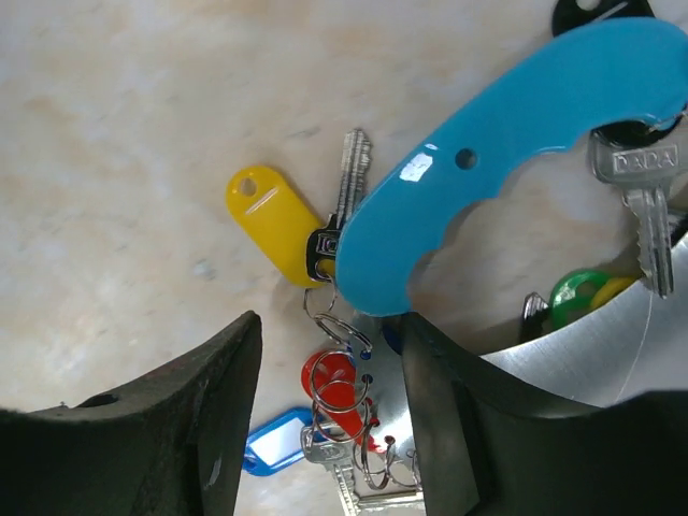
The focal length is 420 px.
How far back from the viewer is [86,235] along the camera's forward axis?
0.550 ft

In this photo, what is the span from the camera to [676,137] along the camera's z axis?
4.65 inches

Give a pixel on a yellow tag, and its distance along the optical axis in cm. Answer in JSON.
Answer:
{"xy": [274, 220], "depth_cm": 14.6}

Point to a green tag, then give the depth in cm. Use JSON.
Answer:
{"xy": [575, 296], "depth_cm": 13.8}

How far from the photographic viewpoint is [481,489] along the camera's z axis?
0.07m

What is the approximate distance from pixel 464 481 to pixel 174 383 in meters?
0.06

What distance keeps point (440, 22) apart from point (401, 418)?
0.14 m

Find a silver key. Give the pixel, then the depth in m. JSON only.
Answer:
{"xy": [645, 215], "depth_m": 0.126}

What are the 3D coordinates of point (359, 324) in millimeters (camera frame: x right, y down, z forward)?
(6, 23, 156)

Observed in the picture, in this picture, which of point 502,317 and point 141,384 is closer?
point 141,384

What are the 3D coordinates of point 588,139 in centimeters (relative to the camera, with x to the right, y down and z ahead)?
(7.2, -3.6, 12.3)

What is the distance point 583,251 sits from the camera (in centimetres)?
13.3

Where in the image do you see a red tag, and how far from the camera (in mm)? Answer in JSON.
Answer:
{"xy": [344, 388], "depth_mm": 164}

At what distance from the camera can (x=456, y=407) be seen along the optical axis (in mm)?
82

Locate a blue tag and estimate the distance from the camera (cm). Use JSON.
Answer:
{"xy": [274, 441], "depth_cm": 18.1}

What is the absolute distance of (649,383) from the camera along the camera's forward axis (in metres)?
0.14

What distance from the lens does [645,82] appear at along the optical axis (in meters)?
0.11

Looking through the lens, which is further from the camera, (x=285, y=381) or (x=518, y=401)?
(x=285, y=381)

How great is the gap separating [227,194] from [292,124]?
0.03 meters

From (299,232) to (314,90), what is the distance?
0.05 m

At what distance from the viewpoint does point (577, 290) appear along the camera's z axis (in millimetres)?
137

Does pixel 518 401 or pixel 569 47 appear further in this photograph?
pixel 569 47
